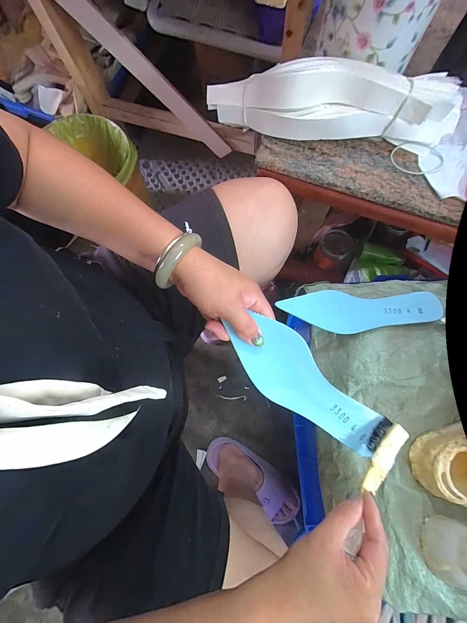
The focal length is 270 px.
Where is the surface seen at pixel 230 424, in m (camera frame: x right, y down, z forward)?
(-0.009, 0.327, 0.792)

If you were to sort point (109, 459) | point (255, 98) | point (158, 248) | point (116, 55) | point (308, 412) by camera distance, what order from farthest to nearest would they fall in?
point (116, 55) > point (255, 98) > point (308, 412) > point (158, 248) > point (109, 459)

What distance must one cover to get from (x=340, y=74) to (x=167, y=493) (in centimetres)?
61.9

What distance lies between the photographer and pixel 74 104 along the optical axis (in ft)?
2.66

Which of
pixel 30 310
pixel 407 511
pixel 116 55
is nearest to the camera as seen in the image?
pixel 30 310

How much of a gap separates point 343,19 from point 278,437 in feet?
2.79

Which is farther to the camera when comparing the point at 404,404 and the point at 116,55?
the point at 116,55

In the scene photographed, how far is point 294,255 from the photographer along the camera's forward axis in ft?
2.65

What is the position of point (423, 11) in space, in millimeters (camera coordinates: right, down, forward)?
(252, -398, 362)

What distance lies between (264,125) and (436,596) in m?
0.69

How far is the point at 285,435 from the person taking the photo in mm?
759

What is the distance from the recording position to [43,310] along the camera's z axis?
0.506 ft

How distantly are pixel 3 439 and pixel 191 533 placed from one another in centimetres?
31.1

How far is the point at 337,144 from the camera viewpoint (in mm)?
450

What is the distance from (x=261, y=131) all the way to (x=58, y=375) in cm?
46.7

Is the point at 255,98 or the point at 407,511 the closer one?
the point at 407,511

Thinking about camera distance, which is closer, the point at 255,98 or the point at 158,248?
the point at 158,248

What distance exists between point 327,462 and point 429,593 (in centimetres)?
17.6

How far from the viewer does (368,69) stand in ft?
1.31

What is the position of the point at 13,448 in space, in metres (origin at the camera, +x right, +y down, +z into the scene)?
(-0.106, 0.066, 0.132)

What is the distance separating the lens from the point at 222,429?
790mm

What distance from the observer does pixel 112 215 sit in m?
0.28

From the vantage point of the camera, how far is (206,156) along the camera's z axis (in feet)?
3.17
